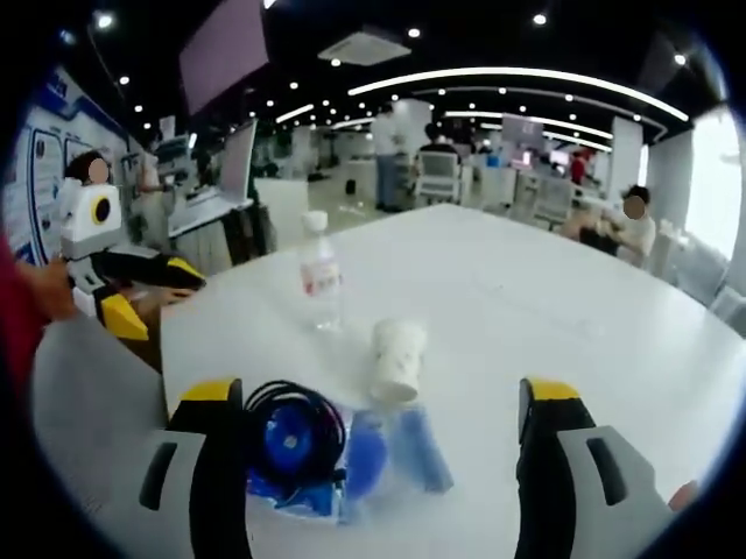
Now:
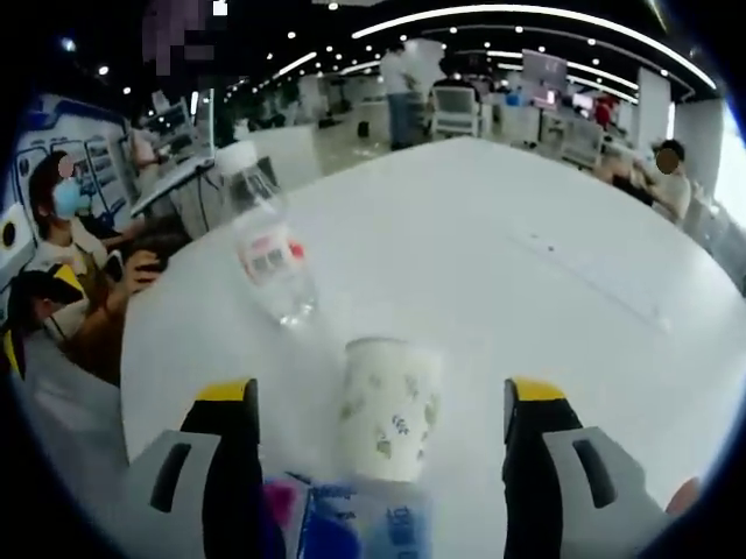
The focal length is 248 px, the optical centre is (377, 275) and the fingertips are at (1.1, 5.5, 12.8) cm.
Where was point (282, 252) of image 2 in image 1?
[335, 279]
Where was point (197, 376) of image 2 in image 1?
[239, 363]
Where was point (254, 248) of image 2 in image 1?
[321, 273]
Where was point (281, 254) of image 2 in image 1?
[334, 280]
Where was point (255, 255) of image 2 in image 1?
[320, 278]
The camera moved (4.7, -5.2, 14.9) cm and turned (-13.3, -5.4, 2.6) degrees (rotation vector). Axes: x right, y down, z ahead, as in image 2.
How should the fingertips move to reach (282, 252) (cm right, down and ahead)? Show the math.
Same point in image 1: (335, 279)
Lens distortion: small
With the camera's turn undone = (335, 279) rotated by (13.3, 5.4, -2.6) degrees = (357, 222)
Shift in x = 357 - 282 = 75 px
Pixels from centre = 357 - 377 = -20 px
Depth = (focal length * move right - pixels from centre * move ahead) / shift = (248 * 4.7 - (-20) * 14.9) / 75 = (1165.6 - (-298)) / 75 = 1463.6 / 75 = 19.5 cm
Right of the camera ≈ -7.9 cm
Down from the camera ≈ -1.9 cm
From the fingertips = (right, down, depth) - fingertips = (-7.9, -1.9, 19.5) - (1.1, 5.5, 12.8) = (-9.0, -7.4, 6.7) cm
Is that point where the fingertips would close? no
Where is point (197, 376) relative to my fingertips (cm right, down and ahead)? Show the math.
Same point in image 1: (239, 363)
Lens distortion: too large to triangulate
Depth by eye ≈ 19.3 cm
Right of the camera ≈ -18.9 cm
Down from the camera ≈ 10.7 cm
From the fingertips = (right, down, depth) - fingertips = (-18.9, 10.7, 19.3) - (1.1, 5.5, 12.8) = (-20.0, 5.2, 6.5) cm
Is that point where the fingertips would close? no
